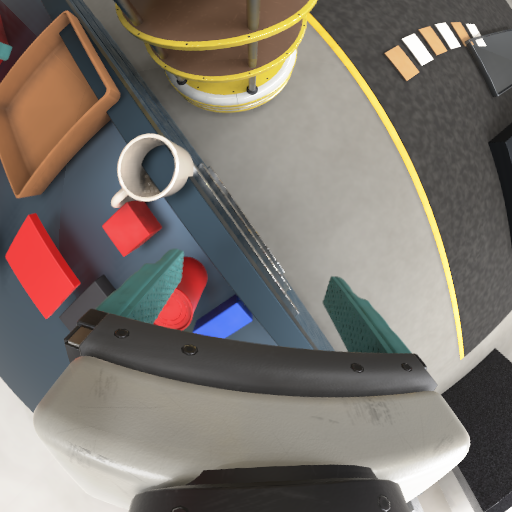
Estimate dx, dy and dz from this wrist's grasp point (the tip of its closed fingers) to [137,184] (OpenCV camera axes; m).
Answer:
(-0.136, -0.099, 0.074)

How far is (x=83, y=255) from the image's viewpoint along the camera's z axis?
33.3 cm

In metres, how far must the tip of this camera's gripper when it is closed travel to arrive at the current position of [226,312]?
0.16

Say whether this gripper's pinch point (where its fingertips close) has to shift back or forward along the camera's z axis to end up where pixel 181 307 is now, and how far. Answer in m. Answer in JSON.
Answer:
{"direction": "forward", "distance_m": 0.068}

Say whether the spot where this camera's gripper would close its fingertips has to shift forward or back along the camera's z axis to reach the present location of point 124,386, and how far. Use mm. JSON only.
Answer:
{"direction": "back", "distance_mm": 140}

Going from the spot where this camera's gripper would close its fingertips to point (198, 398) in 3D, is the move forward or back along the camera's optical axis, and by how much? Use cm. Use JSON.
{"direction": "back", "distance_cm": 13.7}

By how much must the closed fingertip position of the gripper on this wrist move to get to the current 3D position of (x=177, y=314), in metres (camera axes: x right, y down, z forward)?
(-0.084, 0.046, 0.070)

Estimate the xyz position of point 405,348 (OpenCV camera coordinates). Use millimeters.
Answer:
(71, 44, 99)

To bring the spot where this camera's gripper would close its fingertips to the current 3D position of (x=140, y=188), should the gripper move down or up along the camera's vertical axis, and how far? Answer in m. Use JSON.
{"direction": "up", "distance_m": 0.094}

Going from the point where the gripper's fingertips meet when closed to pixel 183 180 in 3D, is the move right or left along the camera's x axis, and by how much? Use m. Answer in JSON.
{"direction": "left", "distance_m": 0.081}

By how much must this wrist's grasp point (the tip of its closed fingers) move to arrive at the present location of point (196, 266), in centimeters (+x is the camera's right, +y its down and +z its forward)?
(-7.8, -0.3, 13.6)

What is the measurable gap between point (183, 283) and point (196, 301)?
0.03 m

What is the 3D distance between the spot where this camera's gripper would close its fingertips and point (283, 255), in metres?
1.10

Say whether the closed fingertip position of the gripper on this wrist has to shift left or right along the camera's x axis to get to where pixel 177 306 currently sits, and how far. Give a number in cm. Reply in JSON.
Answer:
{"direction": "left", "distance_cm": 8.3}

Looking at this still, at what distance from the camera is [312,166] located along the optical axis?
1152mm

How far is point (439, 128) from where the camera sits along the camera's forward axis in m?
1.06

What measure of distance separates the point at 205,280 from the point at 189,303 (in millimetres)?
88

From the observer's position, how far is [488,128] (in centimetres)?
103.4

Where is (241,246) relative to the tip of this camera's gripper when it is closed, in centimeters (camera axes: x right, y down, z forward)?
(-1.9, -2.9, 13.5)

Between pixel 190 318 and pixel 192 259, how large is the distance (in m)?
0.10
